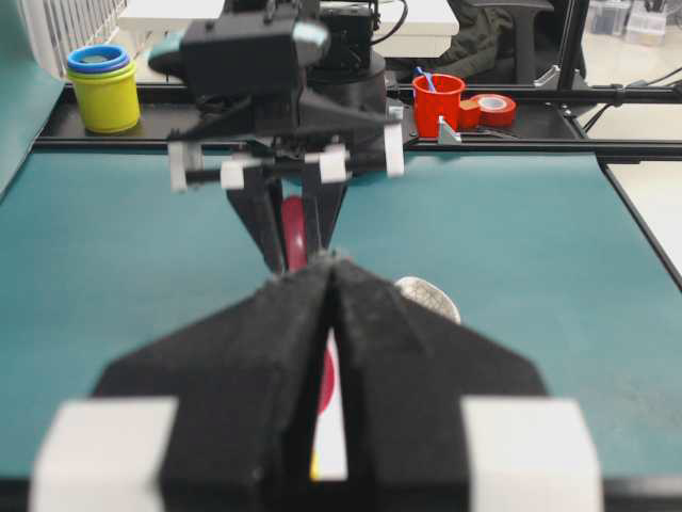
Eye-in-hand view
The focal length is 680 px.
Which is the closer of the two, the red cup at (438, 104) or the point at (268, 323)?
the point at (268, 323)
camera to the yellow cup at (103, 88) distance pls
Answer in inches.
32.4 inches
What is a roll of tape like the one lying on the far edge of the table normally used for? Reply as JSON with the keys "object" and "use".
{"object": "roll of tape", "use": "sticking, sealing or marking things"}
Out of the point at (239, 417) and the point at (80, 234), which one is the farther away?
the point at (80, 234)
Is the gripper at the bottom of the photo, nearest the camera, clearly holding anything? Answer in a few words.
Nothing clearly visible
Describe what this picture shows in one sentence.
A gripper in the foreground points over a teal tabletop towards a second black robot arm holding a dark red object, with colourful cups and tape along the table's far edge.
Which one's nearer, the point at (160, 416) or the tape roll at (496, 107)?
the point at (160, 416)
